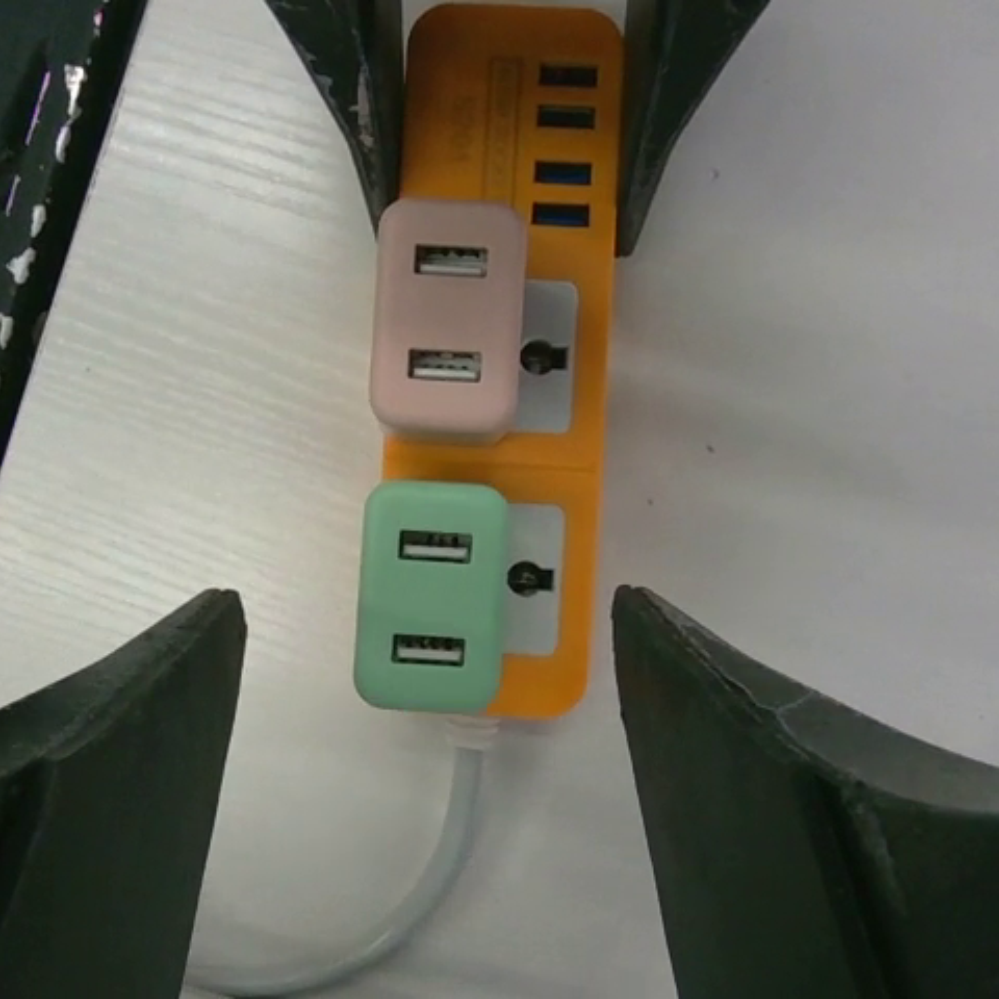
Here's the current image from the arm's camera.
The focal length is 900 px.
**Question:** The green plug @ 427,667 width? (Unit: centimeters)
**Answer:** 2.5 centimeters

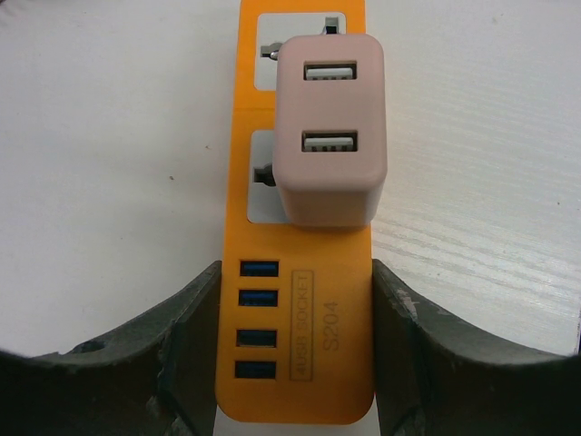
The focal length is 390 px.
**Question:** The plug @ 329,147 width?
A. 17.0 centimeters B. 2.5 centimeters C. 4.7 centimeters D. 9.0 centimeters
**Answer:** B

